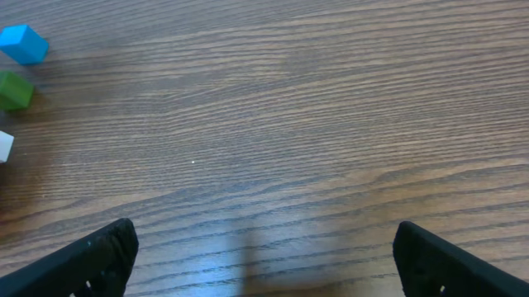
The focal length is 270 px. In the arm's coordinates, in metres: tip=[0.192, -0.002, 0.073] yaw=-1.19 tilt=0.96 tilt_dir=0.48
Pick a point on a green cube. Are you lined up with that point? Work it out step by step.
Green cube: pixel (13, 89)
Spot straight below the gripper: (282, 256)
Gap right in the image ≈ -0.249 m
Gap up in the image ≈ 0.140 m
Image right, in the arm's axes = (cos(yaw), sin(yaw)) = (cos(-1.19), sin(-1.19)) = (0.372, -0.928)
Image up, in the arm's axes = (-sin(yaw), cos(yaw)) = (0.928, 0.372)
Move = gap right × image right + gap up × image up = -0.249 × (0.372, -0.928) + 0.140 × (0.928, 0.372) = (0.037, 0.283) m
New position = tip + move = (0.192, -0.002) + (0.037, 0.283) = (0.229, 0.281) m
Length of the move = √(0.037² + 0.283²) = 0.285 m
Lined up (within 0.02 m)? 0.285 ≥ 0.02, so no
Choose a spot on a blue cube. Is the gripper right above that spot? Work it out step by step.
Blue cube: pixel (23, 43)
Spot straight below the gripper: (282, 256)
Gap right in the image ≈ -0.260 m
Gap up in the image ≈ 0.197 m
Image right, in the arm's axes = (cos(yaw), sin(yaw)) = (cos(-1.19), sin(-1.19)) = (0.372, -0.928)
Image up, in the arm's axes = (-sin(yaw), cos(yaw)) = (0.928, 0.372)
Move = gap right × image right + gap up × image up = -0.260 × (0.372, -0.928) + 0.197 × (0.928, 0.372) = (0.086, 0.315) m
New position = tip + move = (0.192, -0.002) + (0.086, 0.315) = (0.278, 0.313) m
Length of the move = √(0.086² + 0.315²) = 0.327 m
Lined up (within 0.02 m)? 0.327 ≥ 0.02, so no
